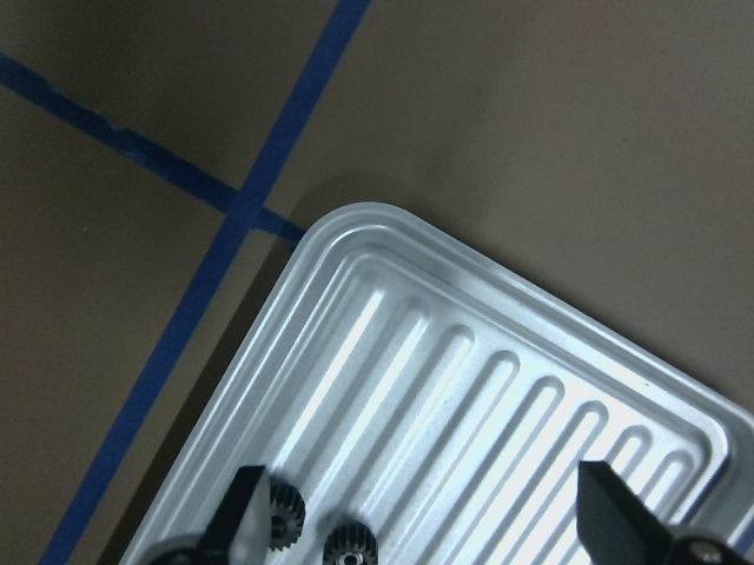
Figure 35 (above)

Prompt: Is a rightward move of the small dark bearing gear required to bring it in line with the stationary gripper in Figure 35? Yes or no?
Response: Yes.

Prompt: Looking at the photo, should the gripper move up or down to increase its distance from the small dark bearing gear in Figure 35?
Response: Up.

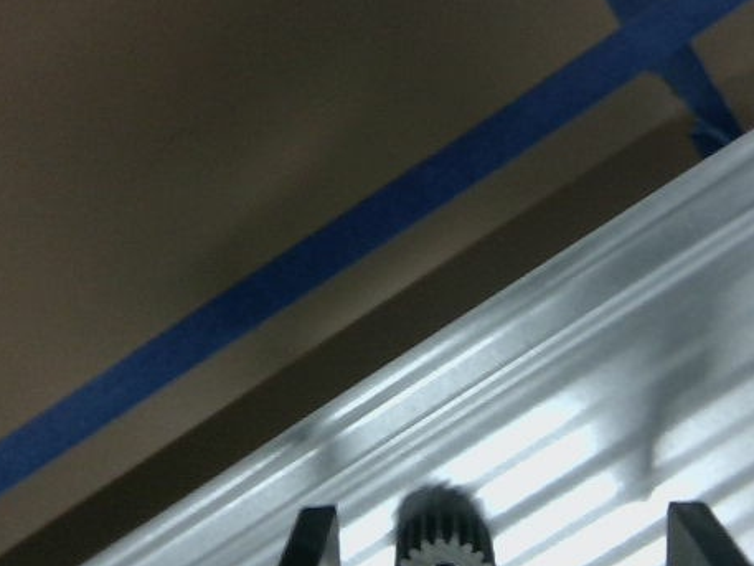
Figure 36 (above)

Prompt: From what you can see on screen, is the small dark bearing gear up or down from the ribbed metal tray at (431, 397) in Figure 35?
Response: Down.

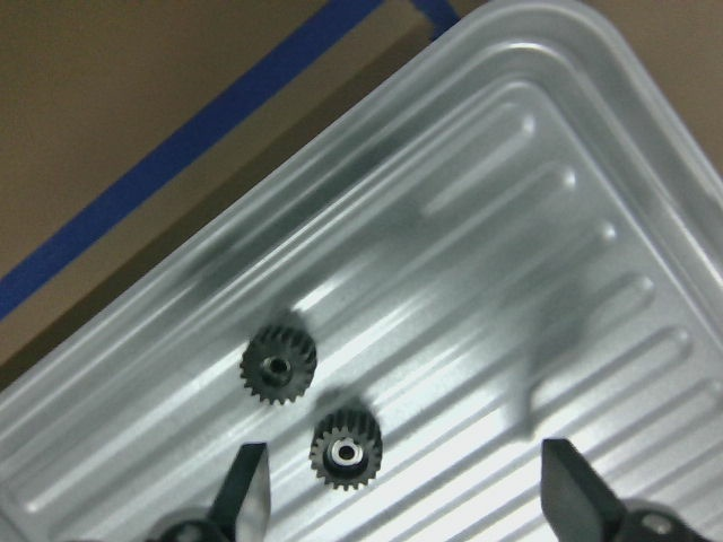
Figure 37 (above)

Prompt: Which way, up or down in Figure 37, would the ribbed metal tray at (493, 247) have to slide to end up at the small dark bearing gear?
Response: Down.

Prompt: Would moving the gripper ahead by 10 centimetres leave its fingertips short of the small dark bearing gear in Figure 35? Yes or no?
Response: No.

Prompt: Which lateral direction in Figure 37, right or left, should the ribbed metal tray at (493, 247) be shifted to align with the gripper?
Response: Left.

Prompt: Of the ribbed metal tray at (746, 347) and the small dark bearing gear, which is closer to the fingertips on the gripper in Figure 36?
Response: The small dark bearing gear.

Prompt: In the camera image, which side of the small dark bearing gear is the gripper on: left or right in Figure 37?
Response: Right.

